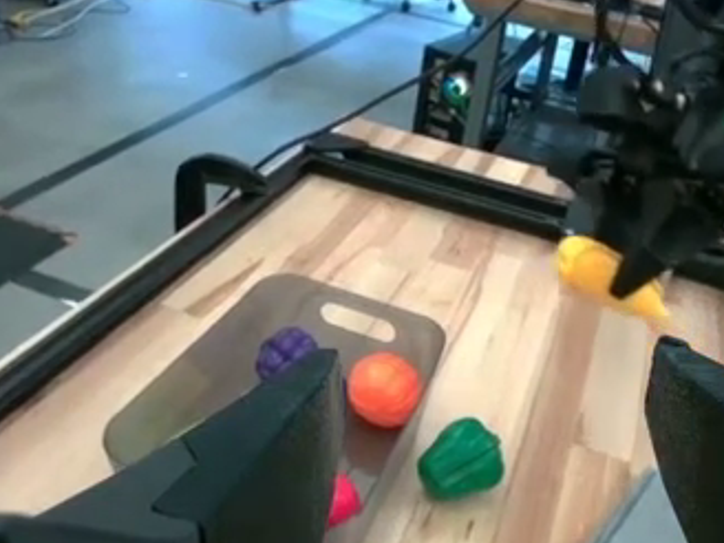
the dark green toy pepper breadth (mm) ... 52
the dark green toy pepper depth from viewpoint (mm) ... 448
